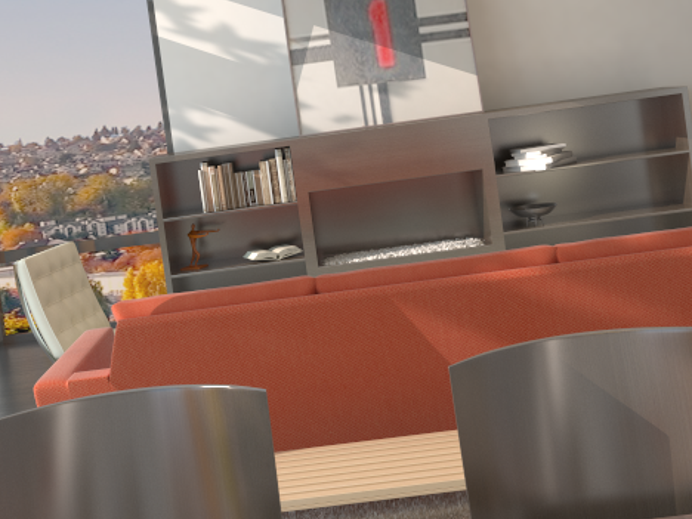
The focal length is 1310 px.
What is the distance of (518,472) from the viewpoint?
2212 mm

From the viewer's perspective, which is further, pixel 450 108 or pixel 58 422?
pixel 450 108

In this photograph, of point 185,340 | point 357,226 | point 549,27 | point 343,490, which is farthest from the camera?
point 549,27

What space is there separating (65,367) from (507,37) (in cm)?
526

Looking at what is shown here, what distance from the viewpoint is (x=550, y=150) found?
27.5 feet

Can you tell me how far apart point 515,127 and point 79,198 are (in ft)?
9.87

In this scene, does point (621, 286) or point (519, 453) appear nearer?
point (519, 453)

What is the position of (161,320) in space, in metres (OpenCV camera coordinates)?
(-0.58, 0.19, 4.11)

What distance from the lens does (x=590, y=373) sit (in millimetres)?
2255

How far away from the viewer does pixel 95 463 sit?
223cm

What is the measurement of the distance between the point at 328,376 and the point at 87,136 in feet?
17.0

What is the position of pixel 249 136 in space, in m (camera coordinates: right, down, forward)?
(-0.66, -0.83, 8.87)

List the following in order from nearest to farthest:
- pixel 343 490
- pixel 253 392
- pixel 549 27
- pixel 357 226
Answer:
pixel 253 392
pixel 343 490
pixel 357 226
pixel 549 27

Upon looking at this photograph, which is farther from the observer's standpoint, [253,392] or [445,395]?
[445,395]

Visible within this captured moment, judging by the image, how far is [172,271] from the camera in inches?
331

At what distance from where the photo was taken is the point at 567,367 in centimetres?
225

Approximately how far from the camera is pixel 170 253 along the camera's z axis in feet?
27.7

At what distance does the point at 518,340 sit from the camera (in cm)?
419

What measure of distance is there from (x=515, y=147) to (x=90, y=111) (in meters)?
2.89

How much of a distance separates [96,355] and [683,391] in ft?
9.49

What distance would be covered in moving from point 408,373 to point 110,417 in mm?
2047

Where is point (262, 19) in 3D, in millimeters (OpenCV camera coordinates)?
(-563, -1622, 8779)

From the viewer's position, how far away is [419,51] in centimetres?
855
